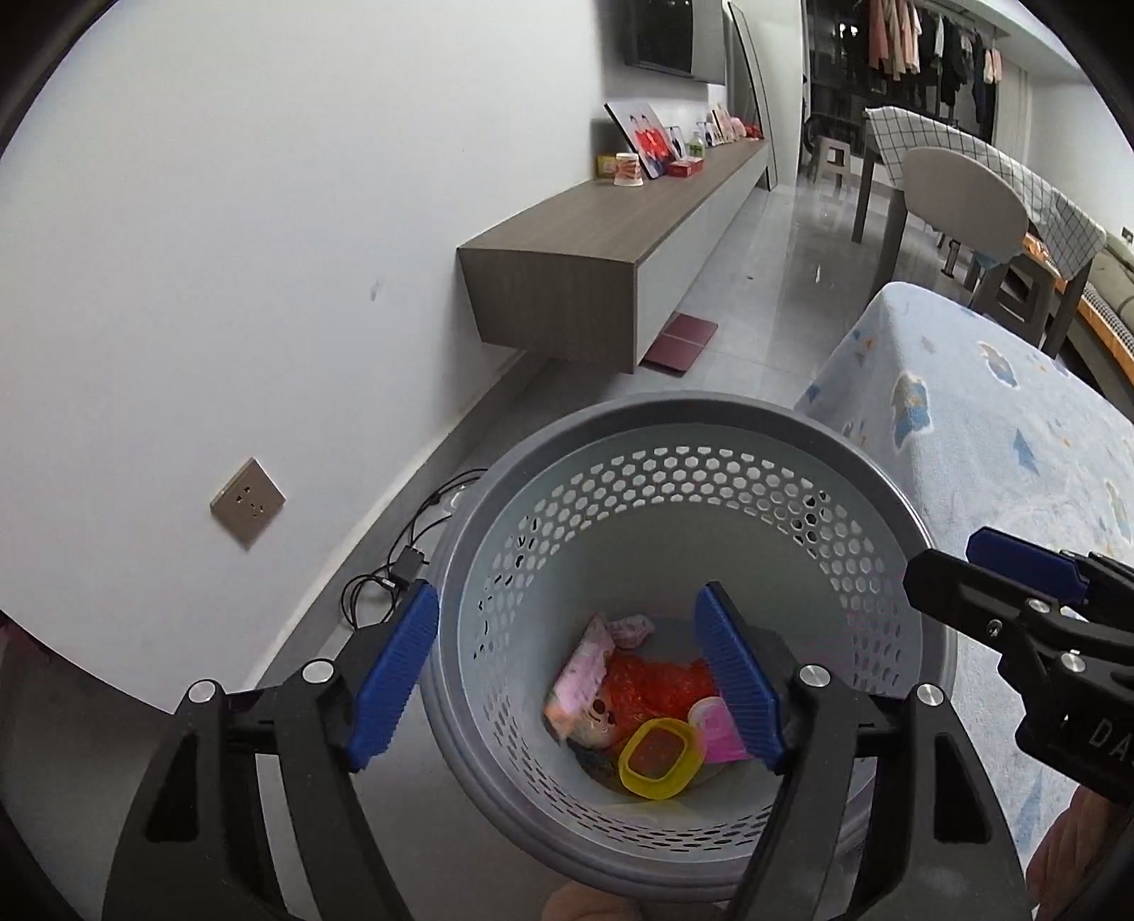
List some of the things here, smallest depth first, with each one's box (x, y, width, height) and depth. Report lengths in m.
pink plastic packet: [687, 696, 64, 68]; 0.289 m
yellow plastic container: [618, 718, 86, 82]; 0.299 m
gray plastic basket: [422, 394, 533, 507]; 0.306 m
pink plastic packet: [544, 615, 70, 126]; 0.325 m
red plastic bag: [600, 650, 118, 90]; 0.328 m
metal wall socket: [210, 458, 76, 90]; 0.445 m
wooden wall cabinet: [458, 140, 312, 233]; 0.593 m
black power cable: [339, 468, 148, 162]; 0.748 m
picture frame: [605, 99, 72, 80]; 0.894 m
dark red box: [667, 157, 37, 21]; 0.932 m
gray chair: [809, 136, 43, 55]; 2.514 m

